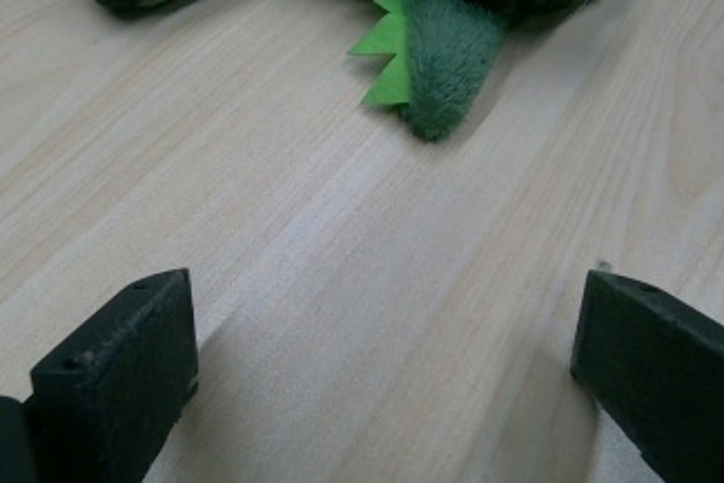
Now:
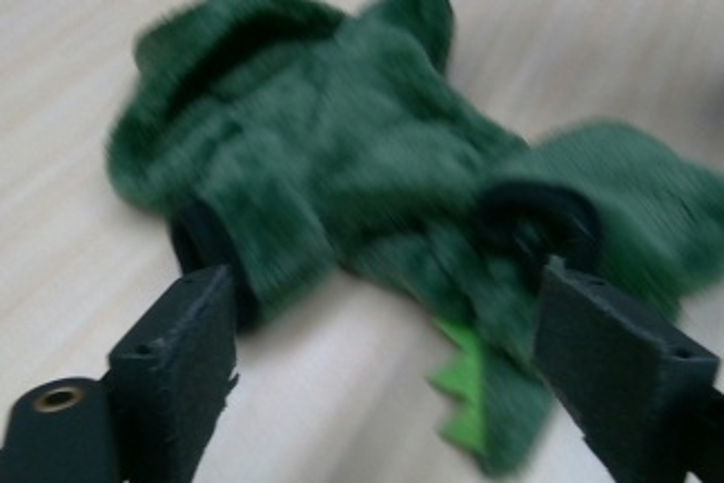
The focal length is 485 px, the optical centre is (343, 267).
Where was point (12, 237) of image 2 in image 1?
out of view
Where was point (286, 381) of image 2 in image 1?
[161, 63]
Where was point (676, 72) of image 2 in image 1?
out of view
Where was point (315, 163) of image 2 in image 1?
out of view
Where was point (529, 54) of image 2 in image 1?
out of view
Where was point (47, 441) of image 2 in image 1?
on the gripper
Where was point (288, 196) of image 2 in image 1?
out of view
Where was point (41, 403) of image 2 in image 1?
on the gripper
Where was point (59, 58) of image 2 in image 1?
out of view
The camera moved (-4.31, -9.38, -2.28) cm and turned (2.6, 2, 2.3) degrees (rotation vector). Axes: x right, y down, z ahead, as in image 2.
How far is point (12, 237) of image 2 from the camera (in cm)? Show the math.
Same point in image 1: out of view, so can't triangulate
Depth by eye ≈ 20.2 cm
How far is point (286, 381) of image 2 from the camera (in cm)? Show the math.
Same point in image 1: (161, 63)
Lens distortion: small
With the camera's turn undone = (161, 63) rotated by (-2.6, -2, -2.3) degrees = (137, 94)
Disparity in y = 94 - 381 = -287 px
Pixels from centre = 94 - 267 = -173 px
Depth = (focal length × move down - pixels from centre × move ahead) / disparity = (485 × (-9.38) - (-173) × (-2.28)) / (-287) = (-4549.3 - 394.44) / (-287) = -4943.74 / (-287) = 17.2 cm
